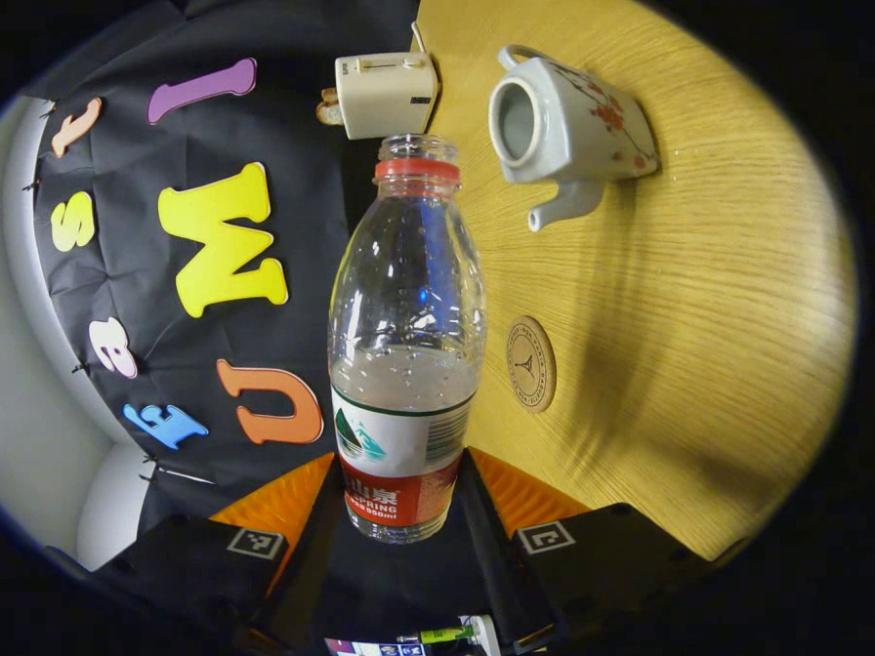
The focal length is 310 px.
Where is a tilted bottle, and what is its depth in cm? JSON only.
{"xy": [405, 339], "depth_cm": 9.6}
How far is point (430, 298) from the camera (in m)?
0.095
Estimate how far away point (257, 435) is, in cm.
77.8
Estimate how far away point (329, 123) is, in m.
0.514
